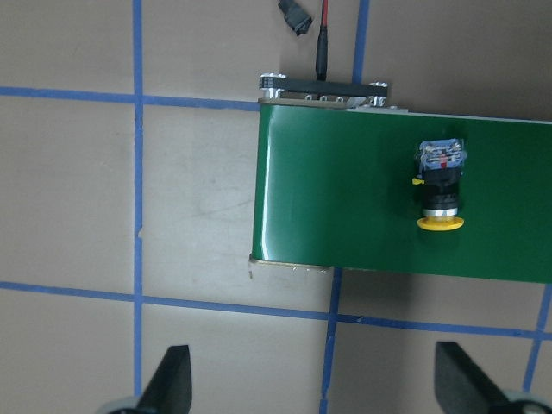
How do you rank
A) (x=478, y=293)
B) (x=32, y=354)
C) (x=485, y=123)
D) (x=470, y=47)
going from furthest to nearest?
(x=32, y=354) > (x=478, y=293) > (x=470, y=47) > (x=485, y=123)

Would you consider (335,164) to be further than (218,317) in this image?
No

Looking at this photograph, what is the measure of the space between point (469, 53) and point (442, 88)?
44mm

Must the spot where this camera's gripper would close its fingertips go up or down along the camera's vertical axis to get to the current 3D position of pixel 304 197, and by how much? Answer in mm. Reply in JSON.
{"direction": "up", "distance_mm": 68}

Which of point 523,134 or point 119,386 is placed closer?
point 523,134

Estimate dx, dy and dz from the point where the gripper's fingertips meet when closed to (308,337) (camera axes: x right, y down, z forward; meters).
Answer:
(0.024, 0.100, 0.328)

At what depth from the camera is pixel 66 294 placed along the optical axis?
486 millimetres

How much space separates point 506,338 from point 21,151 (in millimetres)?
611

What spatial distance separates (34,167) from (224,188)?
0.219m

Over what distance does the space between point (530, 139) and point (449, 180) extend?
0.307ft

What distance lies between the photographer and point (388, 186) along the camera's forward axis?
38.1 centimetres

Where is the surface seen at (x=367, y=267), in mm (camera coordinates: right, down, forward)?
(88, 58, 394)

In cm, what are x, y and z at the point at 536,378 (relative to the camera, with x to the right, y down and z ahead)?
(31.9, 20.9, 49.1)

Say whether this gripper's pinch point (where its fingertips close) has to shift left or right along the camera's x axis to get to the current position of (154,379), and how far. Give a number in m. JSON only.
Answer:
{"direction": "left", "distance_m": 0.050}

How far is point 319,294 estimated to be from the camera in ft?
1.565

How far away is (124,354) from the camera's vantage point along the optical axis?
1.637ft

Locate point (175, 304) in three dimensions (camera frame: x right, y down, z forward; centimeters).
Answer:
(-12.4, 11.7, 48.4)

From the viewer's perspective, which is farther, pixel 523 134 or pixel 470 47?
pixel 470 47

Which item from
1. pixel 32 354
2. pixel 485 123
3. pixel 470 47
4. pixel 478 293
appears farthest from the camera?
pixel 32 354

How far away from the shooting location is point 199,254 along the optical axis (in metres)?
0.472

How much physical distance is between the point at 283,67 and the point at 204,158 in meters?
0.131

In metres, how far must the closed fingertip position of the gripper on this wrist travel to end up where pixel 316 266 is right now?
0.236

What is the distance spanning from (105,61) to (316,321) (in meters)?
0.380

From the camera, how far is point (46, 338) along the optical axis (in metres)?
0.498

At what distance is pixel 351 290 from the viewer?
1.558 ft

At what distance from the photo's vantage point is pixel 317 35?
0.423m

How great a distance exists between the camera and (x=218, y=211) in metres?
0.461
